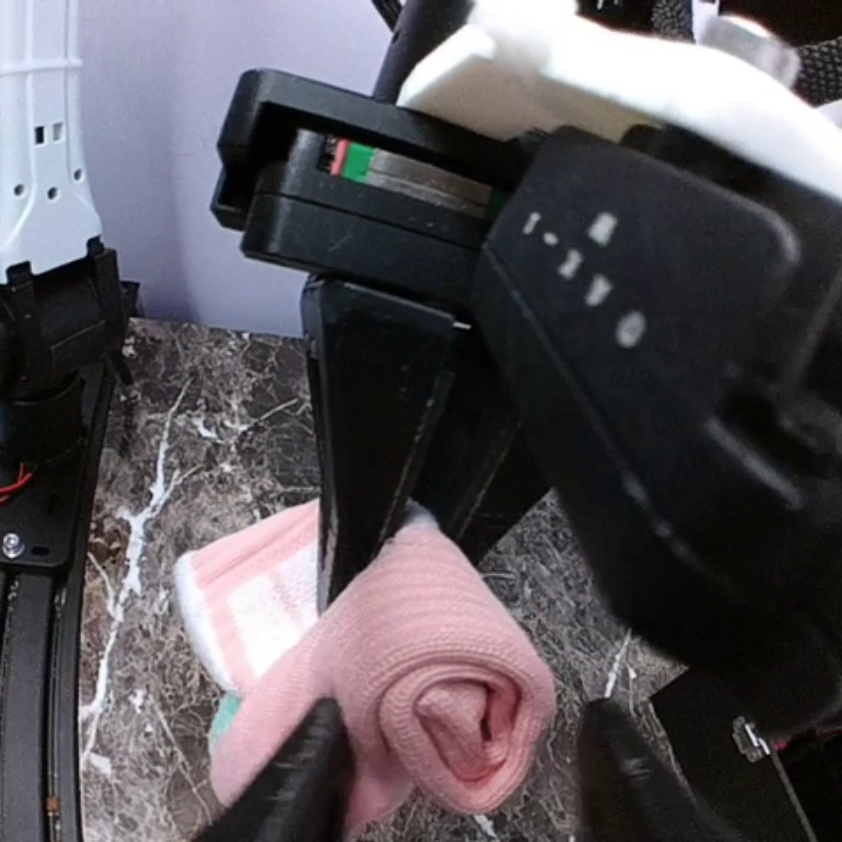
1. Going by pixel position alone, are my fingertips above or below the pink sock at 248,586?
below
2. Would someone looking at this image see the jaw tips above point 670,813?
yes
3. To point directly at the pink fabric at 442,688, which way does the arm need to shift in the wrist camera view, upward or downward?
up
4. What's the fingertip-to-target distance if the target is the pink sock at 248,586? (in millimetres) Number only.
63
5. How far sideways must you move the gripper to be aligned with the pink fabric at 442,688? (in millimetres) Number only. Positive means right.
-3
